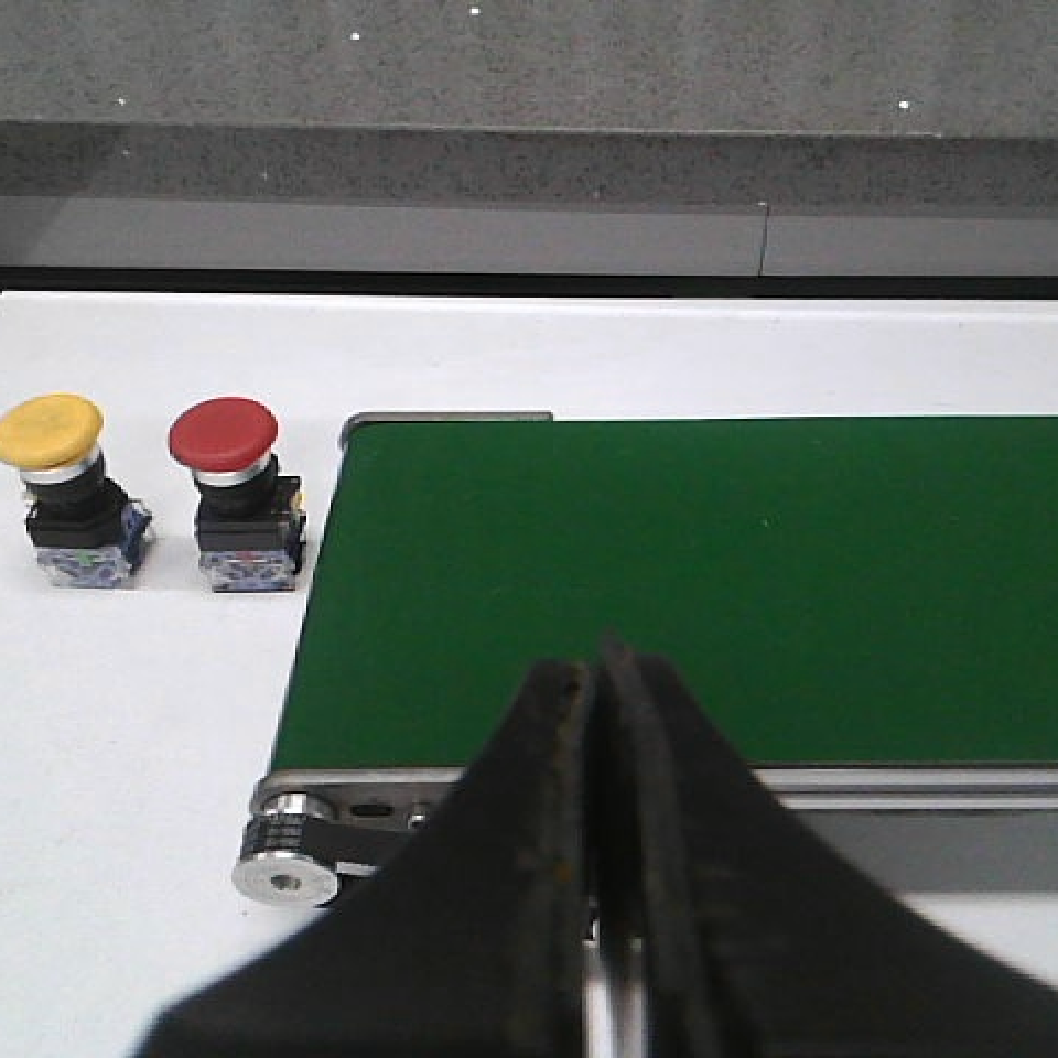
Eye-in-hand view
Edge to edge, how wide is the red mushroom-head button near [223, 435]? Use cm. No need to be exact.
Around 4 cm.
